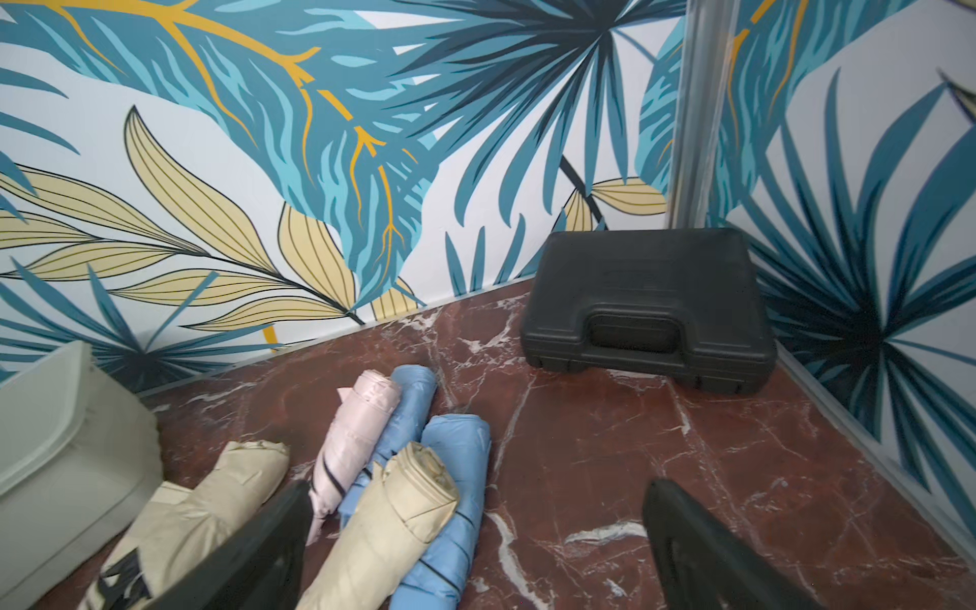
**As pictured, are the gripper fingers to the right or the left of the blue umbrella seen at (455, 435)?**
right

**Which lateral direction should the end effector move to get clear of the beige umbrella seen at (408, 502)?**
right

